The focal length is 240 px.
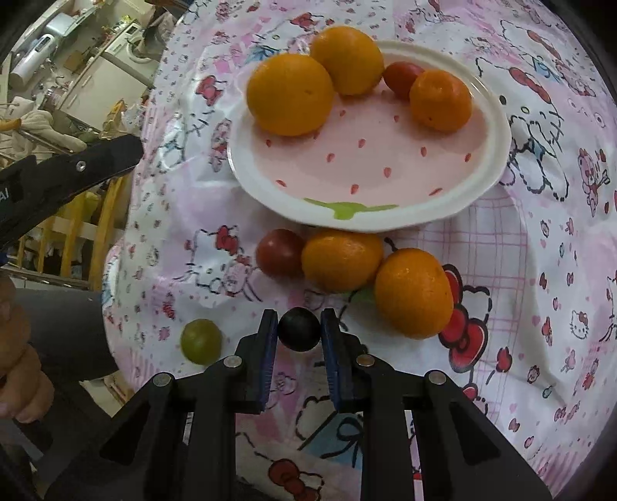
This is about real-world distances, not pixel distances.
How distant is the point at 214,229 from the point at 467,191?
172 mm

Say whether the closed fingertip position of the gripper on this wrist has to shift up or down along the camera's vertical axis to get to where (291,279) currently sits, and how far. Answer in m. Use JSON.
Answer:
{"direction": "up", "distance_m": 0.022}

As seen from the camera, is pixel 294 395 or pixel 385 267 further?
pixel 294 395

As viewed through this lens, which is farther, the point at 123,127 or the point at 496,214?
the point at 123,127

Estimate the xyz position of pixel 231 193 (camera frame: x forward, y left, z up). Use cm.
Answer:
(17.7, 5.3, 5.0)

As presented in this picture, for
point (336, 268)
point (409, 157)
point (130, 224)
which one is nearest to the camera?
point (336, 268)

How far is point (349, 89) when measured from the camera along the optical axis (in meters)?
0.144

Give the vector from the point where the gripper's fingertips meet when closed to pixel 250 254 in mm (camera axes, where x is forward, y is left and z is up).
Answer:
(34, 35, 38)

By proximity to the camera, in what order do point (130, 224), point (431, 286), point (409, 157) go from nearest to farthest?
point (431, 286) < point (409, 157) < point (130, 224)

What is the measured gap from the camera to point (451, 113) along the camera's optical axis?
0.336ft

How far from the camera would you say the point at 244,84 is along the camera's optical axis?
0.630ft

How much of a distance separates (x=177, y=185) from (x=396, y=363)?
21.9 cm

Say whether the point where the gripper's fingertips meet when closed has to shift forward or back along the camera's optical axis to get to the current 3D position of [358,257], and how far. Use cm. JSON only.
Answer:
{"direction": "back", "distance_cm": 2.3}

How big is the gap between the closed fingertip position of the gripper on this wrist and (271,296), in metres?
0.032

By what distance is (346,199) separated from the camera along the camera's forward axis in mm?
131

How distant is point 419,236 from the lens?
122mm

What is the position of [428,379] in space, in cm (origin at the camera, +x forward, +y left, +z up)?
(6.4, -4.3, -4.1)

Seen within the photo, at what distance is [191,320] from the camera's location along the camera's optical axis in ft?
0.542

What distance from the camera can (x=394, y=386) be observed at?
0.063 metres

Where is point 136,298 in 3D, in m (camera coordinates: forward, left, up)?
(0.181, 0.151, -0.038)

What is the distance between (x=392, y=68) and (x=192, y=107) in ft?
0.669

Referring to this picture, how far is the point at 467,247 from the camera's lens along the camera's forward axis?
106 mm

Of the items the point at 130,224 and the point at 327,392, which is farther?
the point at 130,224

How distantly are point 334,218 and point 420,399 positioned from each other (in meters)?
0.086

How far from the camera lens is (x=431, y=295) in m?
0.088

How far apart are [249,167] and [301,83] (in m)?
0.067

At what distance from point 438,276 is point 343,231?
48 millimetres
